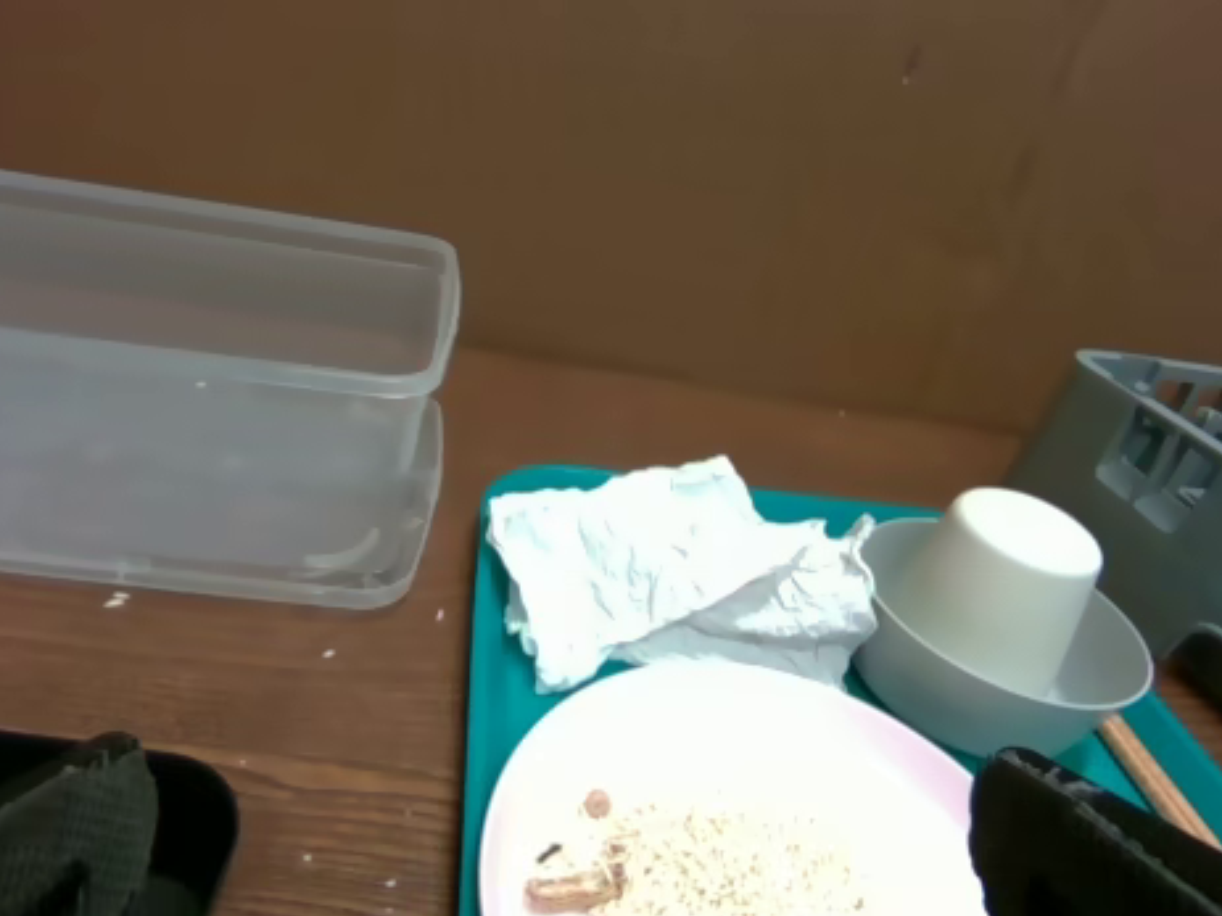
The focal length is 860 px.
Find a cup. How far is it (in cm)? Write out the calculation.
Position in the image: (991, 592)
Edge pixels: (955, 660), (1036, 499)
Span in pixels = √((1036 − 955)² + (660 − 499)²) = 180 px
True span ≈ 7.4 cm
Depth = focal length × true span / span in pixels = 860 × 7.4 / 180 = 35.4 cm
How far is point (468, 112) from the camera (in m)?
0.537
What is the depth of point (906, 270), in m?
0.591
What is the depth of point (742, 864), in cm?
27.5
